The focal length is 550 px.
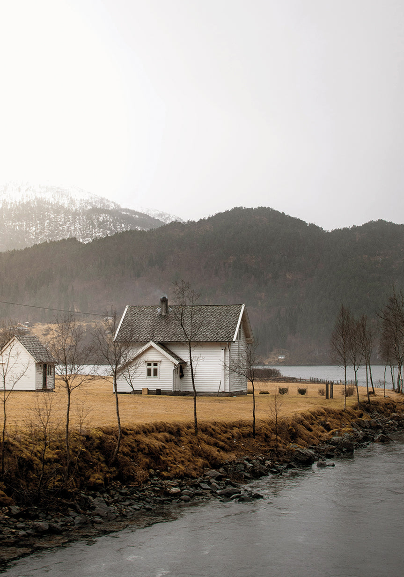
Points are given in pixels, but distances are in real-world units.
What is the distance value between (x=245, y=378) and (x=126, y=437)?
29.3 metres

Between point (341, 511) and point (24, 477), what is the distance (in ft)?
35.7

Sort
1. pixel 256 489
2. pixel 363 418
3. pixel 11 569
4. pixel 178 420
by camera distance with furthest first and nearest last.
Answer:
pixel 363 418, pixel 178 420, pixel 256 489, pixel 11 569

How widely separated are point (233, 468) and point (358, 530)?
808cm

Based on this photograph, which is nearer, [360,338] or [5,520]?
[5,520]

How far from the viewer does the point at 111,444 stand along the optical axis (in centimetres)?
2188

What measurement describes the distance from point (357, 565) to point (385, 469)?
12535 mm

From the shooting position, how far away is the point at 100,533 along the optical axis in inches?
630

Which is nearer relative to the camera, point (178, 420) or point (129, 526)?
point (129, 526)

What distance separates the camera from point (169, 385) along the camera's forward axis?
1809 inches

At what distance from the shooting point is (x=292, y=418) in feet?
109

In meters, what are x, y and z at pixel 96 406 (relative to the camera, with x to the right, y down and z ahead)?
(-6.54, 7.30, 33.73)

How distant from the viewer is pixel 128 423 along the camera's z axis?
25799mm

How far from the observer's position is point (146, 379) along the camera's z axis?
46.7 metres

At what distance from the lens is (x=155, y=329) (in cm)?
4876

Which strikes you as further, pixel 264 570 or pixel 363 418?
pixel 363 418

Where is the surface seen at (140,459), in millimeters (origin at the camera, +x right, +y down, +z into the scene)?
(-2513, 6971, 22129)

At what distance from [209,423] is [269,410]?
9.67m

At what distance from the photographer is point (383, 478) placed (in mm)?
23723

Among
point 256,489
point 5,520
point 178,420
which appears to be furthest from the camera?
point 178,420

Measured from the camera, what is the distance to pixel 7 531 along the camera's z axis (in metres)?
15.4

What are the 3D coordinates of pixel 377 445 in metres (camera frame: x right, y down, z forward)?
(10.77, 9.68, 33.46)

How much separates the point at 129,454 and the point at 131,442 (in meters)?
0.90
